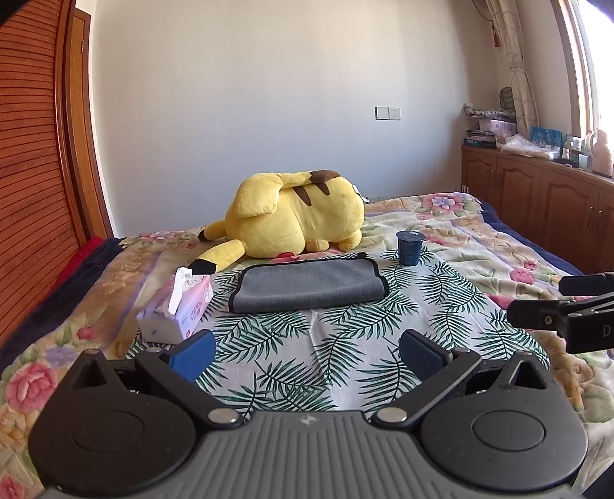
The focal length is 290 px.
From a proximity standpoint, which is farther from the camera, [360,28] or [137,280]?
[360,28]

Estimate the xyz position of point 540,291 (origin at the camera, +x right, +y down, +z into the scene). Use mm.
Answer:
(538, 61, 503)

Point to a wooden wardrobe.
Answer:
(38, 154)

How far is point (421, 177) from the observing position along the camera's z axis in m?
1.824

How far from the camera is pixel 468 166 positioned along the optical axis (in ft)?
5.682

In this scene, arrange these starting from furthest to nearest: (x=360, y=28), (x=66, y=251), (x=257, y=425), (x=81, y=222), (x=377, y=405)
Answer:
(x=360, y=28) > (x=81, y=222) > (x=66, y=251) > (x=377, y=405) > (x=257, y=425)

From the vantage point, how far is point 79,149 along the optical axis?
1220 mm

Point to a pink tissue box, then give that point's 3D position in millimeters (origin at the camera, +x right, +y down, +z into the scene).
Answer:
(180, 307), at (-214, 70, 440)

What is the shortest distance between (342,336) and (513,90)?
198.8 centimetres

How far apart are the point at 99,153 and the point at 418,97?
2184mm

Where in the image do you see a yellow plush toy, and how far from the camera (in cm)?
[299,215], 76.3 cm

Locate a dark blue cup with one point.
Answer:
(410, 248)

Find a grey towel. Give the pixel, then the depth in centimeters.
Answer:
[309,284], 58.0 centimeters

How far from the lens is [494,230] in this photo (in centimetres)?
85.9

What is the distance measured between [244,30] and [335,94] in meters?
0.719

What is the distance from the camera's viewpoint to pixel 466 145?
1.689 metres

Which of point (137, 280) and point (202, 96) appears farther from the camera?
point (202, 96)

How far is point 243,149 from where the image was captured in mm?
1615

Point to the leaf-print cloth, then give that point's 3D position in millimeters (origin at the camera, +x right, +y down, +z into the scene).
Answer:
[307, 346], at (-3, 123, 428)

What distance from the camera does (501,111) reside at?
4.780 ft

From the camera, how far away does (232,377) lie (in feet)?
1.224

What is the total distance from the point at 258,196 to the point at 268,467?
2.308 feet

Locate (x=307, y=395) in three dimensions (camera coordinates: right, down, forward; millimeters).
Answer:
(-2, 162, 334)
